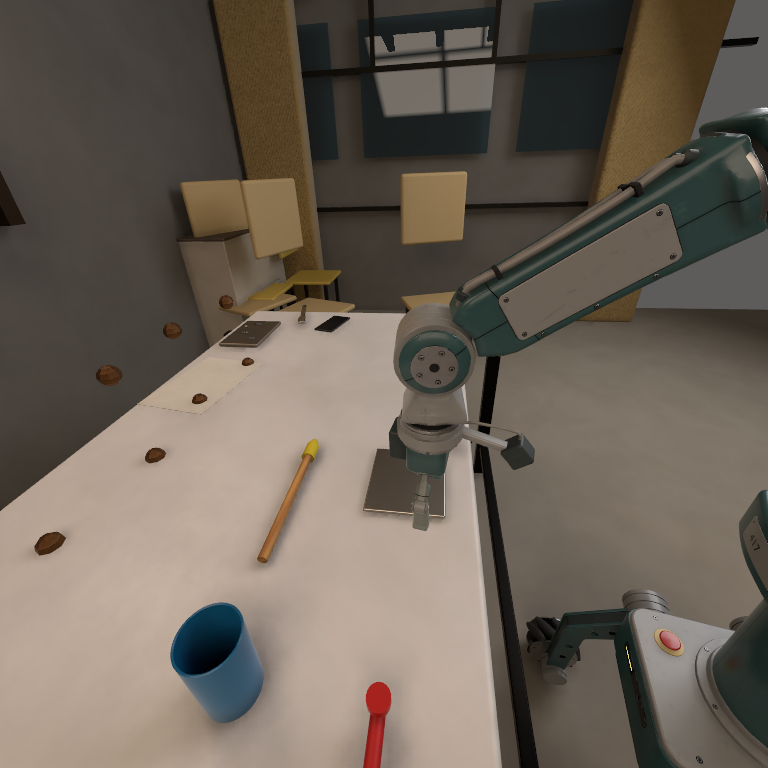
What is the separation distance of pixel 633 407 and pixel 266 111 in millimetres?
3366

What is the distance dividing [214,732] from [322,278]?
3044 millimetres

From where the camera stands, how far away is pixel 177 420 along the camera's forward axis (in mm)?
884

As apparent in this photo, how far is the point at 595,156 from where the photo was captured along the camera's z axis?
290.9 centimetres

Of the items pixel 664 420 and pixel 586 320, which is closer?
pixel 664 420

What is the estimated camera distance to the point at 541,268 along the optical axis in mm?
273

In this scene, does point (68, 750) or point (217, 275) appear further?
point (217, 275)

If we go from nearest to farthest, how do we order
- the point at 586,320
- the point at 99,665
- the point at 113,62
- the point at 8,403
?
the point at 99,665 → the point at 8,403 → the point at 113,62 → the point at 586,320

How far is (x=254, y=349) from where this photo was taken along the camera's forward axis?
1.226 m

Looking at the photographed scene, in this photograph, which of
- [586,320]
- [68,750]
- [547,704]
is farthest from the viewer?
[586,320]

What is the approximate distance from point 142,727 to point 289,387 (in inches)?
27.82

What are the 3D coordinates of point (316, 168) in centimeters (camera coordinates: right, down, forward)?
(-59.2, -189.1, 322.5)

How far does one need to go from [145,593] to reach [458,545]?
45.7 centimetres

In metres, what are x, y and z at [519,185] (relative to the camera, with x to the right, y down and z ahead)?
(1.135, -1.663, 3.079)

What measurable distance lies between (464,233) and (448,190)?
3.361 ft

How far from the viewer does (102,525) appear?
2.045ft

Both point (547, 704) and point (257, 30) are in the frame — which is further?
point (257, 30)

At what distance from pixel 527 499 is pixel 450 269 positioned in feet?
8.138

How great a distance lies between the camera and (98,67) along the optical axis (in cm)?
181.8

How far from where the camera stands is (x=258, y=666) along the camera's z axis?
1.343ft

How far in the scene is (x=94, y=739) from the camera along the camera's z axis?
386mm

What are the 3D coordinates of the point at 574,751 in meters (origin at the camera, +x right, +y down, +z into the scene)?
(0.472, 0.911, 0.911)

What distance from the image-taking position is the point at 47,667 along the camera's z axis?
444 mm
